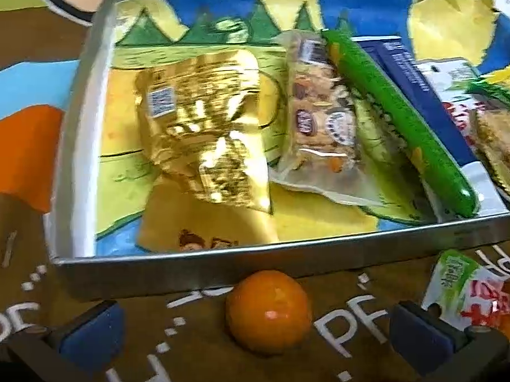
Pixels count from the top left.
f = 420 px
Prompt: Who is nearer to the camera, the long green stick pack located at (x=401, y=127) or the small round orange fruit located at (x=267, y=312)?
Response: small round orange fruit

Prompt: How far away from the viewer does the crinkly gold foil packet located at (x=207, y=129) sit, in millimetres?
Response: 187

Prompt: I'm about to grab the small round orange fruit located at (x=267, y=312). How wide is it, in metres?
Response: 0.033

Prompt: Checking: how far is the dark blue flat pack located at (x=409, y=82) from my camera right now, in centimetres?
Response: 24.9

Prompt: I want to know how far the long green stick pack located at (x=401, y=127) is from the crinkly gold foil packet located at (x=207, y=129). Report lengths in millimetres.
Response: 96

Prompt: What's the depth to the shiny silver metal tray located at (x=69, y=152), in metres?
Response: 0.186

